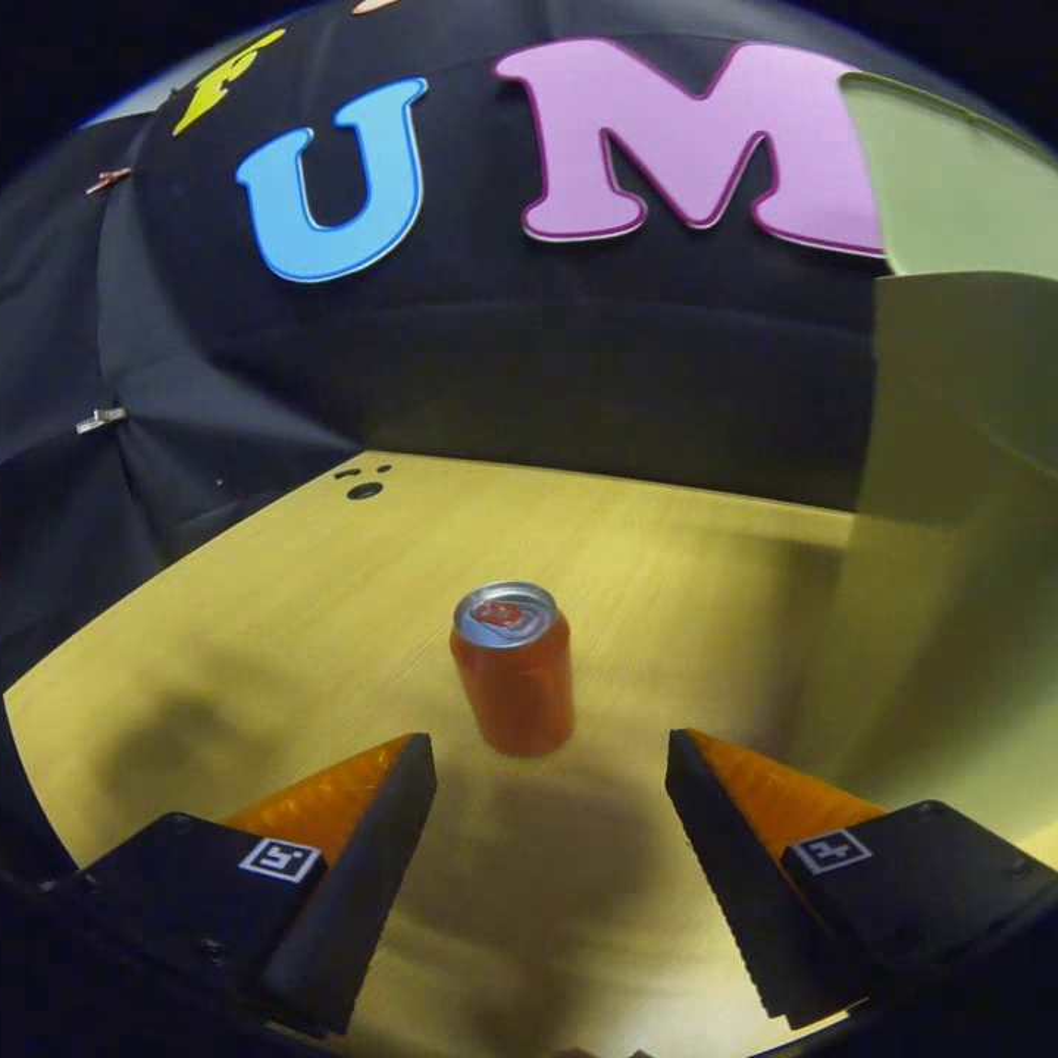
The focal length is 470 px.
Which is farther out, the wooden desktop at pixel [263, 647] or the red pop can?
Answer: The wooden desktop.
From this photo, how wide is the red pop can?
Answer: Roughly 5.5 centimetres.
